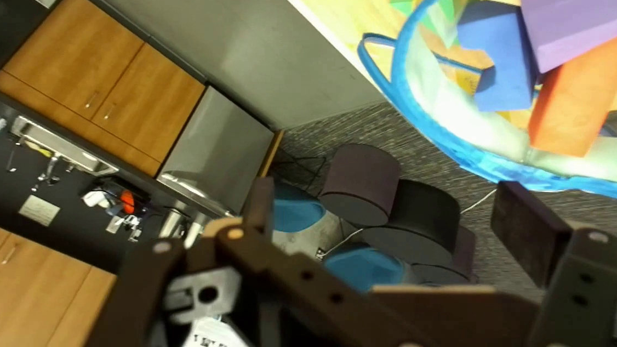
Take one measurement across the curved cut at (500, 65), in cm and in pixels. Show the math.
True span: about 8.3 cm
Endpoints: (483, 1), (513, 110)
Apparent span = sqrt((513 - 483)^2 + (110 - 1)^2) = 113 px
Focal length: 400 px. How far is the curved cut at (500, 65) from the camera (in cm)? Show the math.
Distance from the camera = focal length * true span / apparent span = 400 * 8.3 / 113 = 29.4 cm
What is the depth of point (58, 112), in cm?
212.7
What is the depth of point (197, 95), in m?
2.502
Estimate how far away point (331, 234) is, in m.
3.289
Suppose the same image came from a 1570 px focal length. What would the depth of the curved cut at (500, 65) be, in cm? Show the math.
Distance from the camera = focal length * true span / apparent span = 1570 * 8.3 / 113 = 115.3 cm
